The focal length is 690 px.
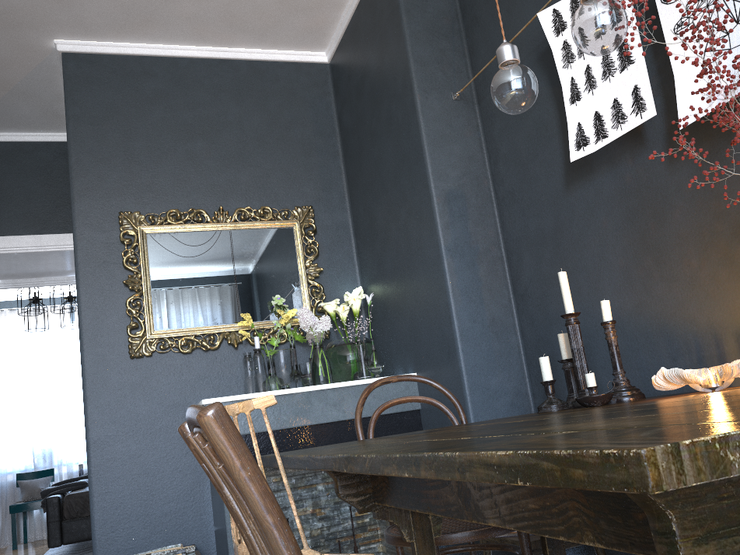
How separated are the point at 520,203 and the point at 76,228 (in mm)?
2232

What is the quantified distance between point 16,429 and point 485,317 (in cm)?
730

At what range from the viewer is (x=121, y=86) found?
3.80 m

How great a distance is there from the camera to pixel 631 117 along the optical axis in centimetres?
208

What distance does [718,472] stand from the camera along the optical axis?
0.47 m

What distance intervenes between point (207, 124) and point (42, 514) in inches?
247

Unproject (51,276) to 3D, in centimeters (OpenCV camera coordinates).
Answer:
(-246, -1, 536)

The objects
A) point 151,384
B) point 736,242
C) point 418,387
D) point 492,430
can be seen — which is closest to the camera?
point 492,430

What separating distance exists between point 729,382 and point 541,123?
4.70 feet

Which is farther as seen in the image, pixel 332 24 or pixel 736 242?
pixel 332 24

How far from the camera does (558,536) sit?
1.00m

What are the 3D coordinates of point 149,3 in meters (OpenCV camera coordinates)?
(-1.12, -1.39, 3.53)

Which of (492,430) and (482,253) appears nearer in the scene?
(492,430)

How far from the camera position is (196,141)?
386 cm

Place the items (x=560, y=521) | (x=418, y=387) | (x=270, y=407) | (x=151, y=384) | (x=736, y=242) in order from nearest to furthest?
1. (x=560, y=521)
2. (x=736, y=242)
3. (x=270, y=407)
4. (x=418, y=387)
5. (x=151, y=384)

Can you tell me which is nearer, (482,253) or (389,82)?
(482,253)

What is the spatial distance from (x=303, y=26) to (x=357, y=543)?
2838 millimetres

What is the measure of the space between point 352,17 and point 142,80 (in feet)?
3.97

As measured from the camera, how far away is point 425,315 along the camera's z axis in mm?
3128

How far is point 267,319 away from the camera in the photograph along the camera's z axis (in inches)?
146

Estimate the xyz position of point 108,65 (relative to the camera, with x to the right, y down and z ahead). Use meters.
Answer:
(-1.43, -1.16, 3.81)

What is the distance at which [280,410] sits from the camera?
3.04 meters

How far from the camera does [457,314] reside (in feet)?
9.42
